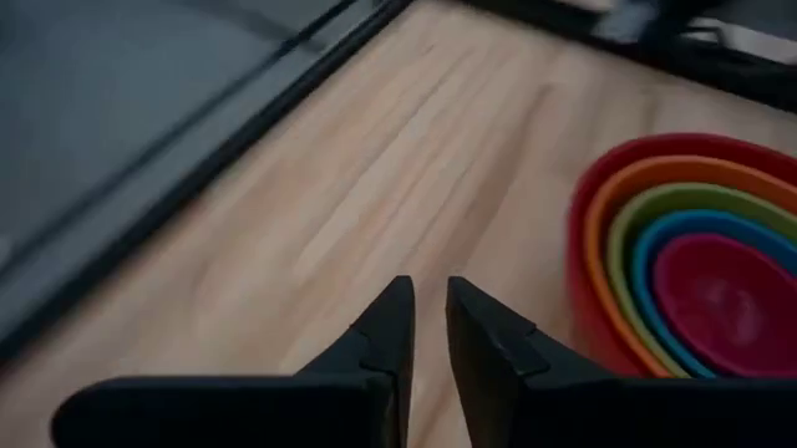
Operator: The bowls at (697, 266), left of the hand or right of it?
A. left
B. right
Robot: B
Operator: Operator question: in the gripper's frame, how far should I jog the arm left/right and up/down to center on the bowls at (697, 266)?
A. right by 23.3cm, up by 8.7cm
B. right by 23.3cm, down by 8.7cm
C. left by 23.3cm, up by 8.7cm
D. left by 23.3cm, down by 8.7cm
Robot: B
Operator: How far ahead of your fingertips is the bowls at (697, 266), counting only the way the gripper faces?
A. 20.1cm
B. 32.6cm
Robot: A
